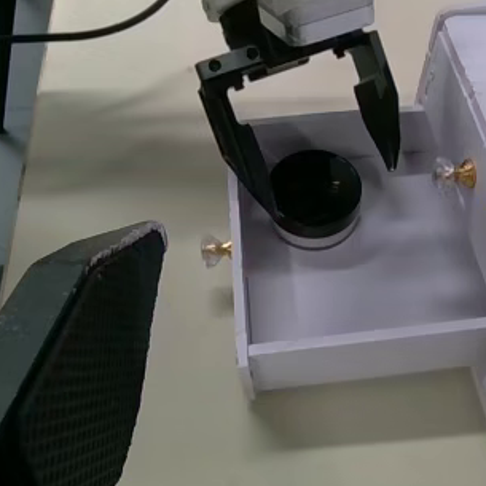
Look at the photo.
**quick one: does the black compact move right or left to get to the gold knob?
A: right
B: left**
A

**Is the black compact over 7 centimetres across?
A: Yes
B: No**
B

